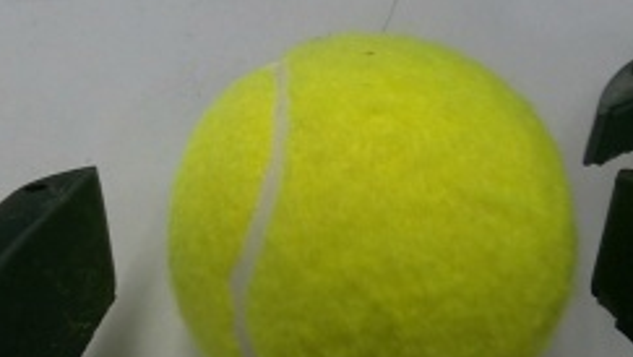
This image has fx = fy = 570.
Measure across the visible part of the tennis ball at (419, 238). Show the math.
Actual size ≈ 5.7 cm
Opposite edges: (170, 238), (574, 238)
Size in pixels = 574 − 170 = 404 px
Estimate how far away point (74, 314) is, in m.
0.082
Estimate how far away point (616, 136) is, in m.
0.117
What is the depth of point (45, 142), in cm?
12.8
